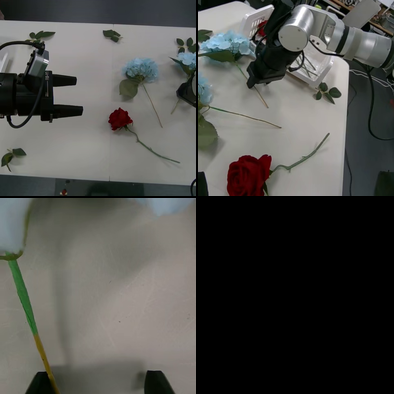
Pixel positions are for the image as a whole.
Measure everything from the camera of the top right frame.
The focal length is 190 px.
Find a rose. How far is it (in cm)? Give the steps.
Position in the image: (247, 179)
Endpoints: (227, 179), (266, 179)
Span in the image = 266 - 227 = 39 px
Actual span: about 7.3 cm
Depth = focal length * actual span / span in the image = 190 * 7.3 / 39 = 35.6 cm
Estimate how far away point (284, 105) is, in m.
0.599
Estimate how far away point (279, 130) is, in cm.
51.9
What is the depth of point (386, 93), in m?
2.844
